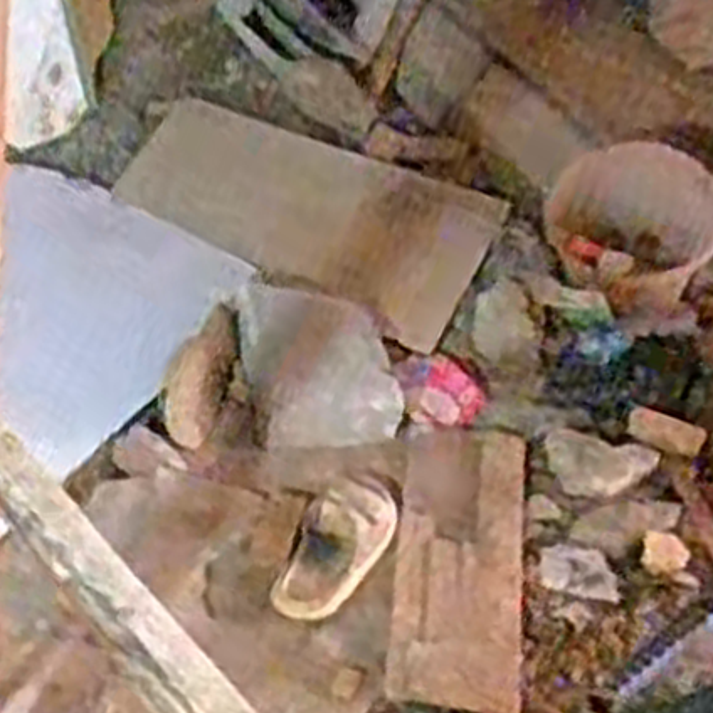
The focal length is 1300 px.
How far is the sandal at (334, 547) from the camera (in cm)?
179.5
